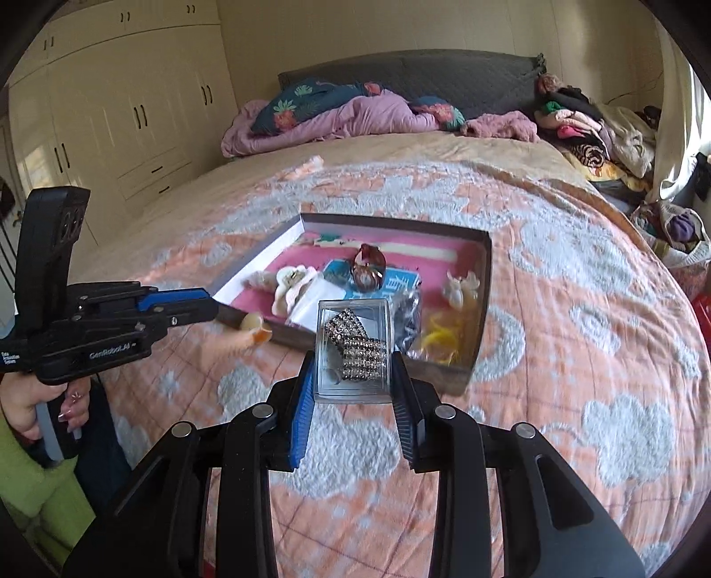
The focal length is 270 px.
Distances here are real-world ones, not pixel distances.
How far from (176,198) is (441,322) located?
4.307ft

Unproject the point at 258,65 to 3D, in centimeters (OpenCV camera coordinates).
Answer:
(-93.6, -224.8, 189.1)

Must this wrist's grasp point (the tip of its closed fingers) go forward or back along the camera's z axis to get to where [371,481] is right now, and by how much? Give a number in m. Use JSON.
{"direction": "forward", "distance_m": 0.037}

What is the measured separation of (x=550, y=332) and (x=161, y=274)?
634mm

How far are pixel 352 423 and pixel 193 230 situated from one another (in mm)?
623

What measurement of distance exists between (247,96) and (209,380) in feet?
9.965

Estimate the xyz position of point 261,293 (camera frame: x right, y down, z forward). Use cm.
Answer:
(-11.9, 0.2, 34.3)

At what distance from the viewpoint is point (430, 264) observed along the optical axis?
344 millimetres

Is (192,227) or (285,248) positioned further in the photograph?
(192,227)

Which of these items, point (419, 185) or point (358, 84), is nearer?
point (419, 185)

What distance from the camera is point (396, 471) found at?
0.556ft

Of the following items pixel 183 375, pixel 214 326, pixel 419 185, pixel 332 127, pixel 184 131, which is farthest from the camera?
pixel 184 131

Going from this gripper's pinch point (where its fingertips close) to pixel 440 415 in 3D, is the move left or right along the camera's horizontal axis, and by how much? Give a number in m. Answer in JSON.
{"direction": "right", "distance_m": 0.025}

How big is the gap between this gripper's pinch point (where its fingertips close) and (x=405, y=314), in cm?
12.1

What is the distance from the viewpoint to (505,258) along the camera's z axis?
0.332 meters

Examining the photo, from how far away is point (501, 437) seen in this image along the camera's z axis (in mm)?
64

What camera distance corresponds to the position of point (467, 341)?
22.2 centimetres

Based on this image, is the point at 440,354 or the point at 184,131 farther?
the point at 184,131

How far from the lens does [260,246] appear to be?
0.383m

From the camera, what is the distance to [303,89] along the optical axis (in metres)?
1.292

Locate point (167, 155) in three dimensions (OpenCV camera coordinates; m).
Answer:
(-1.634, -1.201, 1.766)

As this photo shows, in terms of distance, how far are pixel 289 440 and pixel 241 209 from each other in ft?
2.196

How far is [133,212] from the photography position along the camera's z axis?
63.92 inches

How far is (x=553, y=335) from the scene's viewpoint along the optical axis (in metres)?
0.219

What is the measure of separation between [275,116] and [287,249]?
4.289 ft

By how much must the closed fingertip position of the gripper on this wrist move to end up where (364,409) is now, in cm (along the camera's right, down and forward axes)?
(0.8, 6.2, 8.4)

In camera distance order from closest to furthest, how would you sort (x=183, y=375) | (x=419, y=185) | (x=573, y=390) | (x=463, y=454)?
(x=463, y=454)
(x=573, y=390)
(x=183, y=375)
(x=419, y=185)
